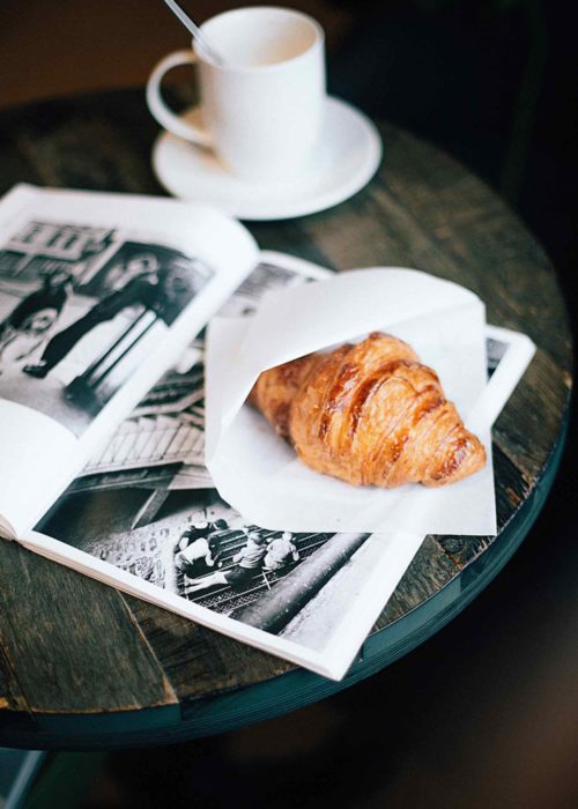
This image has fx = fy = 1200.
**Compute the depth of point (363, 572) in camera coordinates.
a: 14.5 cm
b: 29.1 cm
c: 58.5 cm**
c

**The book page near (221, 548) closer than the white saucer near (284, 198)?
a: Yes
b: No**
a

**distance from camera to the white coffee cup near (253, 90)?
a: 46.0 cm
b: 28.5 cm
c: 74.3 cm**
c

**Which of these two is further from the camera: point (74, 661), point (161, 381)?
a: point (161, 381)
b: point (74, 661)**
a

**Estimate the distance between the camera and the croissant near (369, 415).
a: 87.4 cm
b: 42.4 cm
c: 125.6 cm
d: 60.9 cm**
d

